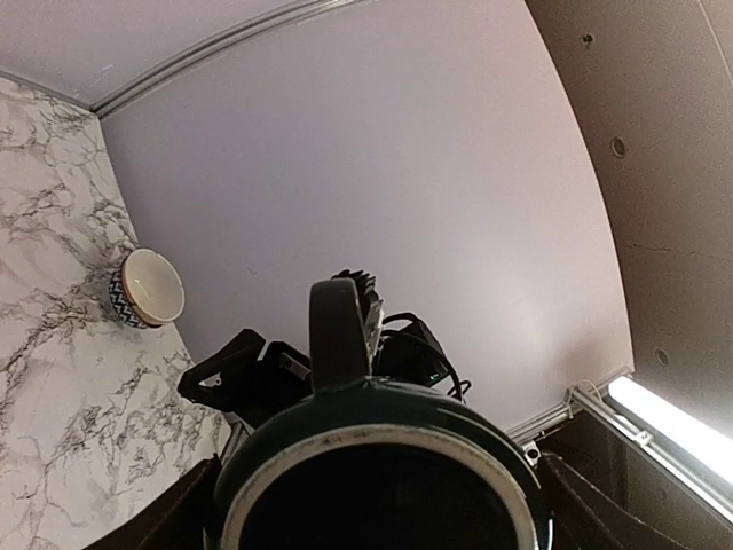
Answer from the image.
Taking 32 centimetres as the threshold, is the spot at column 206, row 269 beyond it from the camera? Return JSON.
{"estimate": true}
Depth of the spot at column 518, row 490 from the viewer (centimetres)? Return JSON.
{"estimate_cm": 6.9}
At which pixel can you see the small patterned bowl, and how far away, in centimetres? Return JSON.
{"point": [150, 288], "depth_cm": 54.3}
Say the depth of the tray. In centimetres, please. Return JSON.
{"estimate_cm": null}
